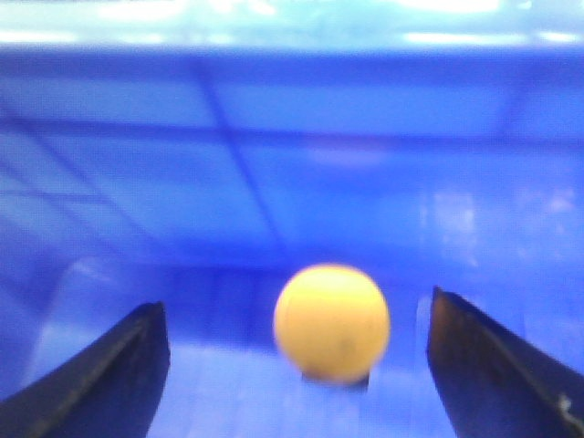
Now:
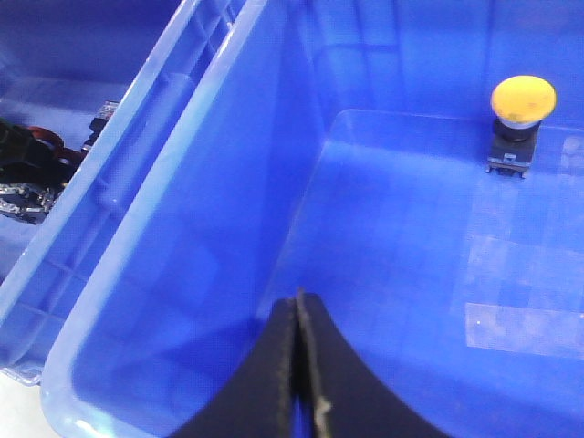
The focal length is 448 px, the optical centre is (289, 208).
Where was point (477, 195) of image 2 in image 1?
[296, 425]
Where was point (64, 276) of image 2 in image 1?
out of view
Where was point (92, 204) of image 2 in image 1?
out of view
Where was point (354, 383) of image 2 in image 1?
on the gripper
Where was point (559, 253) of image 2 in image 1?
out of view
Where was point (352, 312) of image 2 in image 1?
out of view
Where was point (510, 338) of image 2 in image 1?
out of view
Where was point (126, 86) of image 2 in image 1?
out of view
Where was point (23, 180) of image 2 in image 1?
out of view
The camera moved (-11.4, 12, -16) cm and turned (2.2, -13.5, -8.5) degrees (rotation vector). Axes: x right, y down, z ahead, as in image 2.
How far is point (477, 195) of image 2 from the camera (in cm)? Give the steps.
In image 1: (296, 425)
Lens distortion: small
Without the rotation = (296, 425) rotated by (-2.2, 13.5, 8.5) degrees = (369, 459)
Parallax in y = 459 - 195 = 264 px
Pixels from centre = 459 - 208 = 251 px
Depth = (focal length * move down - pixels from centre * move ahead) / parallax = (448 * 12 - 251 * (-16)) / 264 = (5376 - (-4016)) / 264 = 9392 / 264 = 35.6 cm
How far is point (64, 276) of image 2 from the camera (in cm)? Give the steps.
In image 1: out of view, so can't triangulate
Depth by eye ~ 25.8 cm
